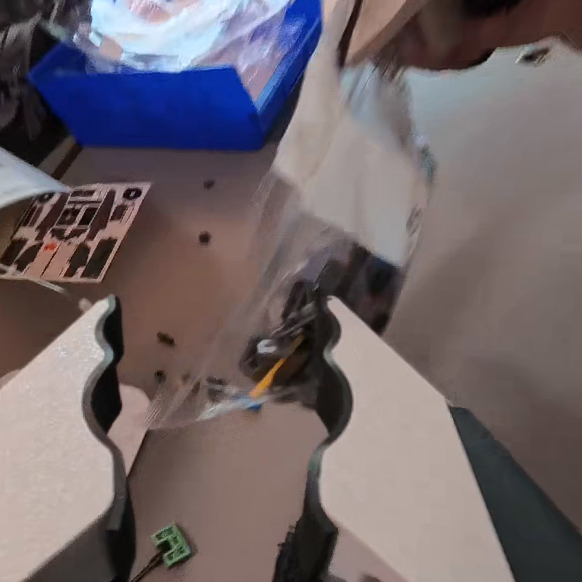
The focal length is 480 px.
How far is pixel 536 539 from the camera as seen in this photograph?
6.9cm

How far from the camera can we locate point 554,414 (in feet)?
1.04

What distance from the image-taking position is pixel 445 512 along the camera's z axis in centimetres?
7.1

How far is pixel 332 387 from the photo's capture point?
10.1cm

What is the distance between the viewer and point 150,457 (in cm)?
32.9

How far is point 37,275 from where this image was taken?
482 mm

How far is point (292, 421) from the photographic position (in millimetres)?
335
